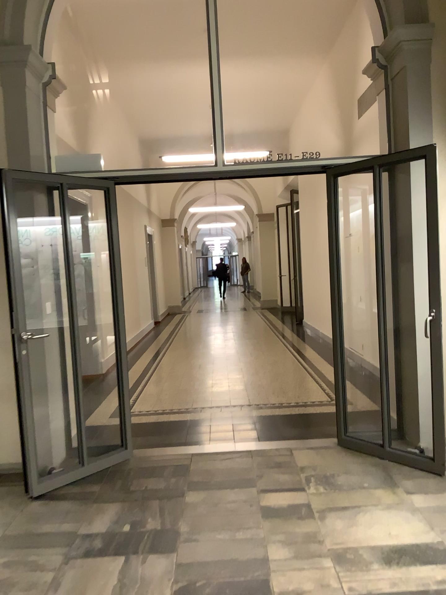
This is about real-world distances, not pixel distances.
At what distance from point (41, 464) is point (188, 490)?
112cm

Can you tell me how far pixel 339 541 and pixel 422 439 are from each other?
1385 mm

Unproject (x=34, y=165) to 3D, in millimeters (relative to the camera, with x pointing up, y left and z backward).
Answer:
(954, 1381, -3625)

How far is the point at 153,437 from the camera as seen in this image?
4.20 meters

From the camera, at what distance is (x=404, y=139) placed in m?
3.61

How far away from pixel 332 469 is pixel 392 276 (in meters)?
1.42

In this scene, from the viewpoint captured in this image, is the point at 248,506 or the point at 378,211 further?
the point at 378,211

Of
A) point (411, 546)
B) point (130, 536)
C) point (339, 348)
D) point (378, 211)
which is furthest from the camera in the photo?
point (339, 348)

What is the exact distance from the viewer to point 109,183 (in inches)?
146

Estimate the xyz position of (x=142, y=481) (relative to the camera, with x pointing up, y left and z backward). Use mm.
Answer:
(-1255, 557, -3363)

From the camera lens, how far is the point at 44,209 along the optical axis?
12.1ft

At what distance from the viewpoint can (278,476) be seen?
3.31 meters

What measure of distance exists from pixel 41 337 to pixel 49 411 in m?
0.54

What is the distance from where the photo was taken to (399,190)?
3.50 metres

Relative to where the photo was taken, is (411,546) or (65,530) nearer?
(411,546)

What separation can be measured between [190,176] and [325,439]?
2301 millimetres

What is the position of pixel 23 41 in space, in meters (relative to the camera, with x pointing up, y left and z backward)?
(1.81, 1.44, -3.55)

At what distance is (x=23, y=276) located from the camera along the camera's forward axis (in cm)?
335

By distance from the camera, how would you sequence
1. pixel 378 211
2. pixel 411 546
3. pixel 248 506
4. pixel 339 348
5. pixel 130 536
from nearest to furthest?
pixel 411 546 → pixel 130 536 → pixel 248 506 → pixel 378 211 → pixel 339 348

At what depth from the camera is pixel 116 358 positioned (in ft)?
12.4

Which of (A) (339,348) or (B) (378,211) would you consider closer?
(B) (378,211)

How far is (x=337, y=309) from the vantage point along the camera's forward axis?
3809 mm

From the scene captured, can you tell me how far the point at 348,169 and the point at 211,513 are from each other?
2457mm
